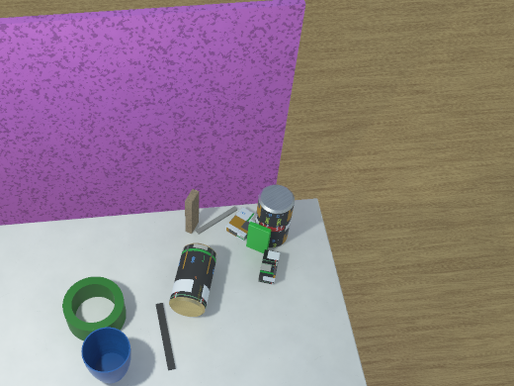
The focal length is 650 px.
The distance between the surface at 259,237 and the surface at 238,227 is 2.7 in.
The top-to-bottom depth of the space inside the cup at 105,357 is 2.9 in.
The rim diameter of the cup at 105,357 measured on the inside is 3.0 in.
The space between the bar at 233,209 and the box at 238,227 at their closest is 0.3 in.
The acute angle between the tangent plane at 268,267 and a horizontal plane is 0 deg.
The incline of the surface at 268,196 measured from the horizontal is 0 deg.
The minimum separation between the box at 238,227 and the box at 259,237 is 0.3 in.
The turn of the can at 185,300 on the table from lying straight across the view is 82 deg.
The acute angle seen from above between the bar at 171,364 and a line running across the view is 75 deg.
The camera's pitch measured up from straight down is 38 deg.
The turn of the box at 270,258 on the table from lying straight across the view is 80 deg.
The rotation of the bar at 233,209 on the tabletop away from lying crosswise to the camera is 40 deg.
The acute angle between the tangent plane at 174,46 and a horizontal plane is 90 deg.
